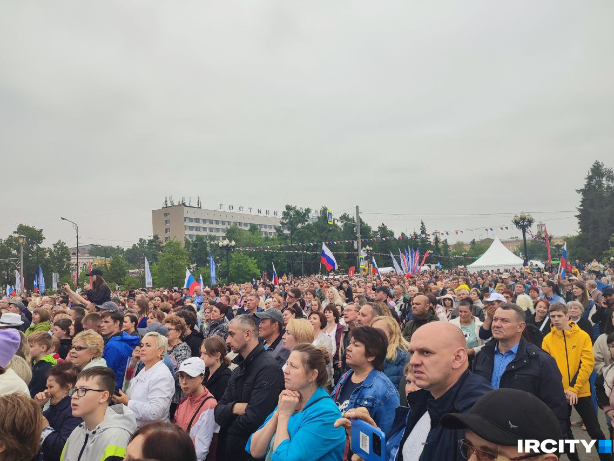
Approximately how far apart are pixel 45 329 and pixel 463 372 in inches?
321

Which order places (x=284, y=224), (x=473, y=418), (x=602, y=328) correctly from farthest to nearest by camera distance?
(x=284, y=224) > (x=602, y=328) > (x=473, y=418)

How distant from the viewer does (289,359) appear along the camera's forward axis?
3.32m

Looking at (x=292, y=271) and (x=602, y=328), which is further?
(x=292, y=271)

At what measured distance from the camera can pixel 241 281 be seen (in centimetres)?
5271

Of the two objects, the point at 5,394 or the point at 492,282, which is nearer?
the point at 5,394

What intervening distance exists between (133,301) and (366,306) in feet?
32.4

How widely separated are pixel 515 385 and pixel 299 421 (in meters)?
2.19

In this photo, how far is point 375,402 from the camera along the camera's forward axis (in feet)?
11.4

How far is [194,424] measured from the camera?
4.14m

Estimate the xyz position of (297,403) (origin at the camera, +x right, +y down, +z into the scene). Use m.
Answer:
(-0.07, 1.21, 3.18)

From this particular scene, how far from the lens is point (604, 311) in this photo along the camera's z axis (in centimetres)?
835

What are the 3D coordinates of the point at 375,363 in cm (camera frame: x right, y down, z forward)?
(57, 112, 380)

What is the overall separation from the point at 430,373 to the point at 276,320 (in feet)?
11.5

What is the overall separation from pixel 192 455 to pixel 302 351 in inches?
43.5

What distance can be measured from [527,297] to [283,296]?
37.5ft

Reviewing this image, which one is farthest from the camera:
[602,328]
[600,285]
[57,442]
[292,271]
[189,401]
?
[292,271]

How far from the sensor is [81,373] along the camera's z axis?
3.62 m

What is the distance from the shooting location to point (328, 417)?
3102mm

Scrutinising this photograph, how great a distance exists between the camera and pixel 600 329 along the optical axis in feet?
26.8

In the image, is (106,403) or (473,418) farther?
(106,403)

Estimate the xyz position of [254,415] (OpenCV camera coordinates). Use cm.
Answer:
(-45, 157, 386)

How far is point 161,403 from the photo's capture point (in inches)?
173
